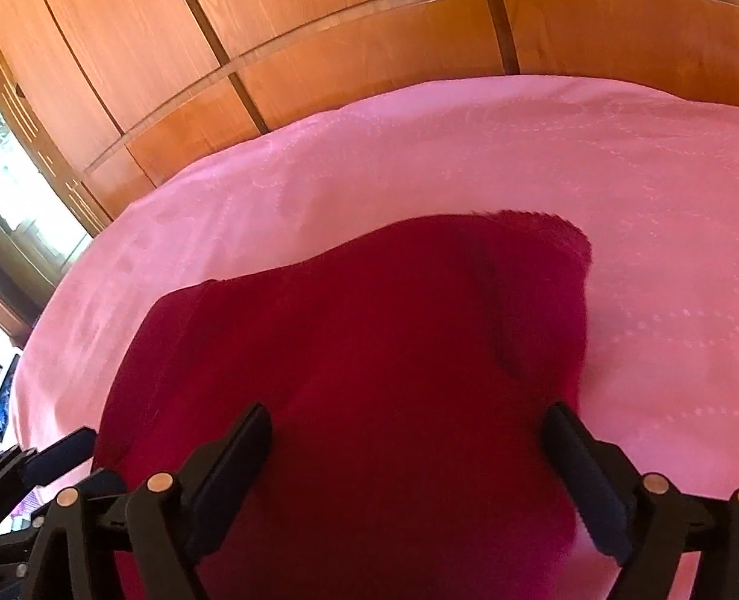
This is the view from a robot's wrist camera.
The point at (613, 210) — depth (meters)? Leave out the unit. 0.188
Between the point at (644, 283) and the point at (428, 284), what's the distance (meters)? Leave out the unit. 0.118
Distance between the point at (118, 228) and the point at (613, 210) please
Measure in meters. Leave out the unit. 0.712
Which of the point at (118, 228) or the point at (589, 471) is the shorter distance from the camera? point at (589, 471)
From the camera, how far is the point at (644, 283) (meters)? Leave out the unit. 0.153
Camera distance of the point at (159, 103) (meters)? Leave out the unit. 0.530
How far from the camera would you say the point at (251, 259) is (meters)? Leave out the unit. 0.308
